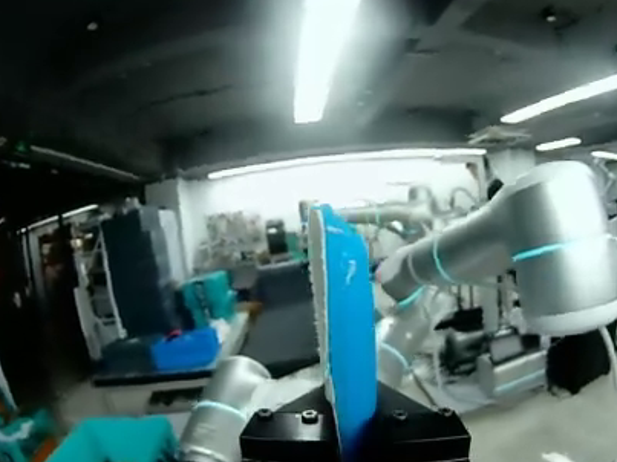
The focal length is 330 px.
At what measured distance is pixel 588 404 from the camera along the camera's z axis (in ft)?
3.761

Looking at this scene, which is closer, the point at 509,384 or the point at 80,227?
the point at 509,384

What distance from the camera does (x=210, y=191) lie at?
5291 millimetres

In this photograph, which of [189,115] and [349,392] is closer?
[349,392]

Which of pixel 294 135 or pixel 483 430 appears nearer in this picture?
pixel 483 430

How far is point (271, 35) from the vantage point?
8.388 ft

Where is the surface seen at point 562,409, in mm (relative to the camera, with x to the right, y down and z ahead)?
(1457, 1015, 1229)

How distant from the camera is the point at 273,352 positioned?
1344mm

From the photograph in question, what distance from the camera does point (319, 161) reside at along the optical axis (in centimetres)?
521.1

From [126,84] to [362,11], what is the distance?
101.19 inches

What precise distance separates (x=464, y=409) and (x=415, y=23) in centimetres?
298.0

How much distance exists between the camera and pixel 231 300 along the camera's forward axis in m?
2.179

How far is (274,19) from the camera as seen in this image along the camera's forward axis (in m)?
2.311

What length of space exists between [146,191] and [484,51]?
18.152ft

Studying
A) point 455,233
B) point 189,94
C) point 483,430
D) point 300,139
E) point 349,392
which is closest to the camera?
point 349,392

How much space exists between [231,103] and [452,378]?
4004 mm

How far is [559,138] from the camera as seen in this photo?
15.433ft

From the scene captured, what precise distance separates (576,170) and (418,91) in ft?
14.403

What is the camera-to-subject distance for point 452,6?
5.876 ft

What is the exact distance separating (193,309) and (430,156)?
457.6cm

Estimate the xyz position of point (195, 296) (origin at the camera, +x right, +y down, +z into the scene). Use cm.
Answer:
(-73.7, 39.8, 196.7)

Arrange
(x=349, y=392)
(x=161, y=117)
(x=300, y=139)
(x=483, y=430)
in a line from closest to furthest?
(x=349, y=392)
(x=483, y=430)
(x=161, y=117)
(x=300, y=139)

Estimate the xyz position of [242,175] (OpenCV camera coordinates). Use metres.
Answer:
(-1.103, -0.936, 5.277)
